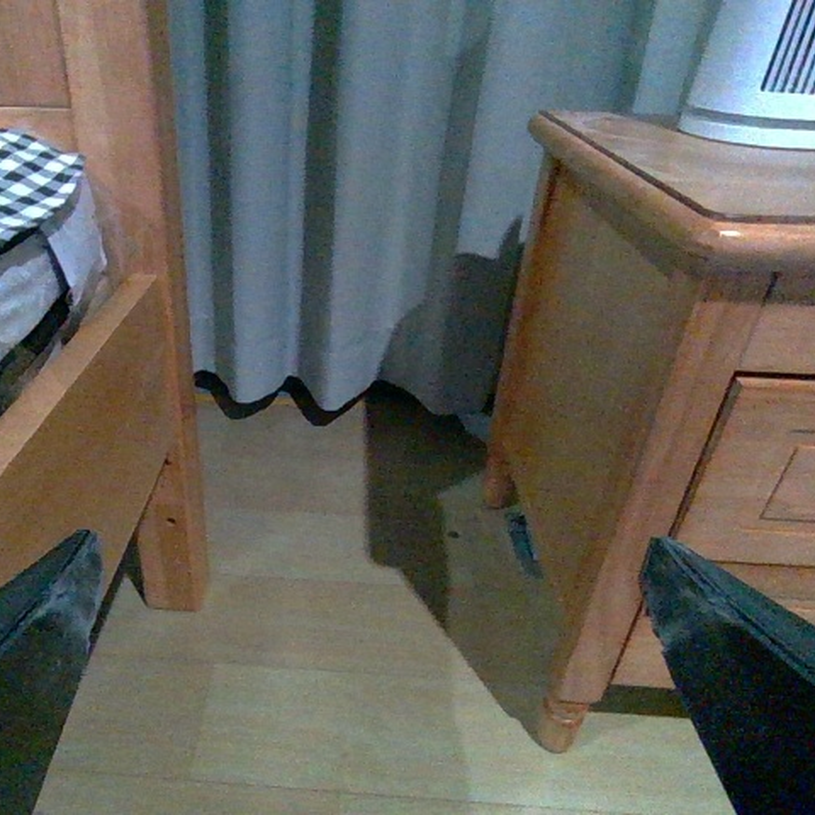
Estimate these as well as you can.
Tell me if the drawer at [771, 501] is further right than the fingers. True or false?
true

Approach-axis distance from fingertips to the drawer at [771, 501], please. Report lengths in inches. A rough figure will do.
roughly 11 inches

